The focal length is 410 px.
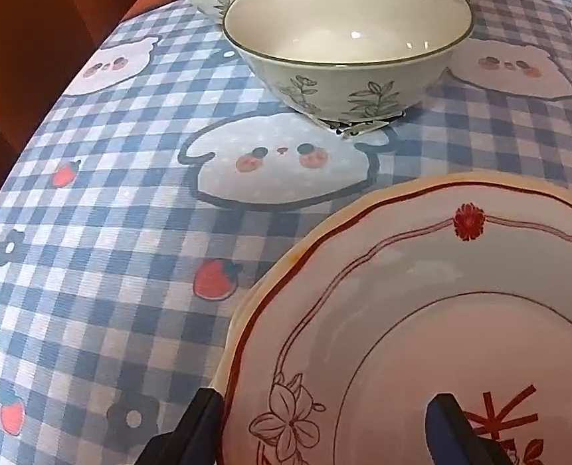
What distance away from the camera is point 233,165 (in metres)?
0.232

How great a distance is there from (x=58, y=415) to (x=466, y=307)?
195 millimetres

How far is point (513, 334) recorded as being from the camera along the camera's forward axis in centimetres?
12.7

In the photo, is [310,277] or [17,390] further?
[17,390]

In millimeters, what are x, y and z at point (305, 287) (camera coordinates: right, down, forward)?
(6, 17, 124)

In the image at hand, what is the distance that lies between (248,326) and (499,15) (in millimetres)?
353

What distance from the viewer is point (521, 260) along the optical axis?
130mm

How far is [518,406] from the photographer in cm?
11.6

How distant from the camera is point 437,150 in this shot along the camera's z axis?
216 mm

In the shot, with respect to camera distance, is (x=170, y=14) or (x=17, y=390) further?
(x=170, y=14)

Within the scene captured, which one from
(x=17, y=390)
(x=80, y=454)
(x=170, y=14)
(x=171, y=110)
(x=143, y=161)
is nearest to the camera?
(x=80, y=454)

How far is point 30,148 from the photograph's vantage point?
0.955ft

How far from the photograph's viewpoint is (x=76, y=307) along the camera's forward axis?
20.1 centimetres

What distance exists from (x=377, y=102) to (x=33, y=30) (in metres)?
0.510

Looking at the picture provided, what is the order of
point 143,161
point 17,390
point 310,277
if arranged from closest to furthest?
point 310,277 < point 17,390 < point 143,161

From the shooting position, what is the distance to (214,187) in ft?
0.739

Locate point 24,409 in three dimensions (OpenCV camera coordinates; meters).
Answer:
(-0.145, 0.088, 0.174)

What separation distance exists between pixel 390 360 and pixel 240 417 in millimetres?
53

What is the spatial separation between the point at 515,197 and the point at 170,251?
163 millimetres

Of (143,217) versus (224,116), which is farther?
(224,116)

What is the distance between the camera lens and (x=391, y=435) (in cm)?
11.5

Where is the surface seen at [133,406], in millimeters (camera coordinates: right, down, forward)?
(-72, 77, 167)

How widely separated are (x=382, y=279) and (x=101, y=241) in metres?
0.166
